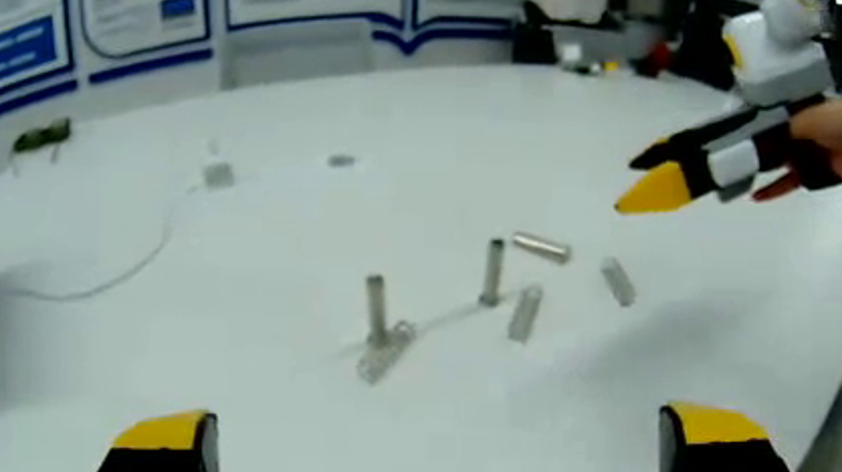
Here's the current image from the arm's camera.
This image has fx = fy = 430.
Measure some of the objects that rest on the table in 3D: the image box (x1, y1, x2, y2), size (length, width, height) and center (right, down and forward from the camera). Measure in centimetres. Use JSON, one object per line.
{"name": "metal cylinder", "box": [365, 274, 390, 347], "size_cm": [1.2, 0.7, 5.7], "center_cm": [-3.0, 5.5, 28.8]}

